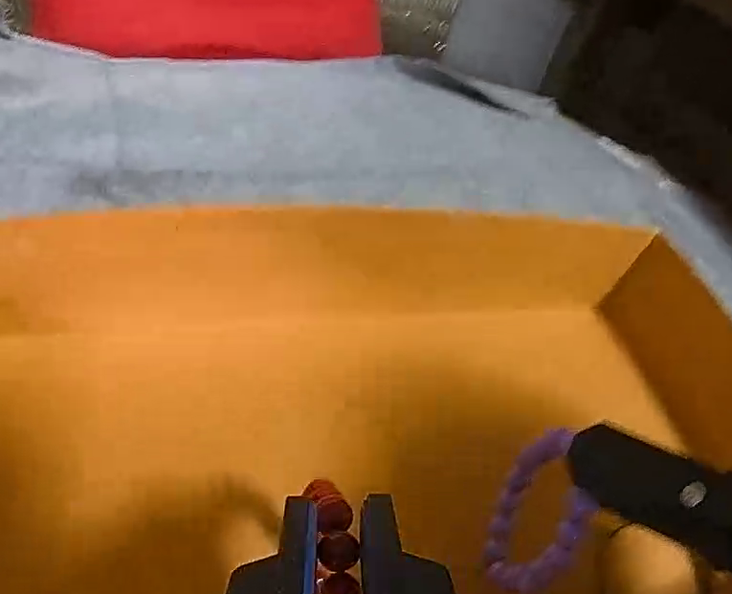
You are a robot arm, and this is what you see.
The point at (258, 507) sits 18.9cm from the camera.
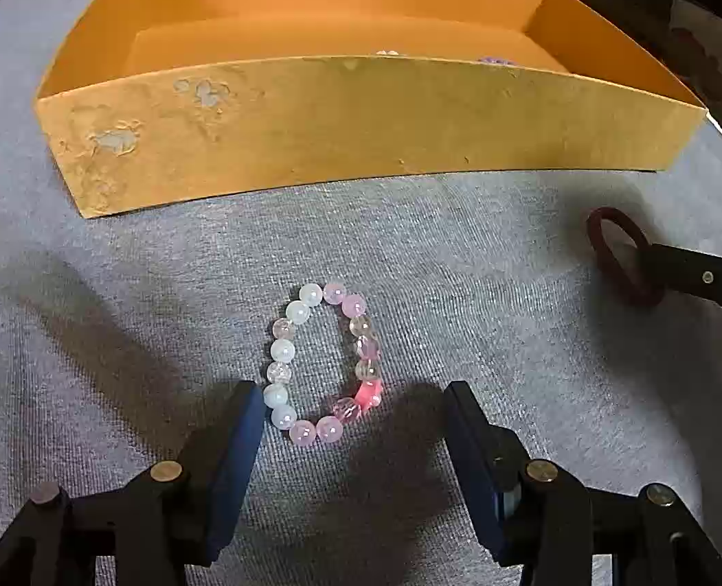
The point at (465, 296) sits 15.3cm from the camera.
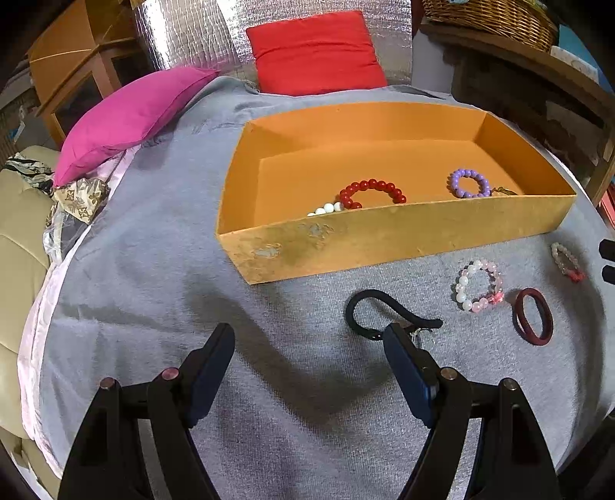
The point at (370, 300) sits 16.5cm from the camera.
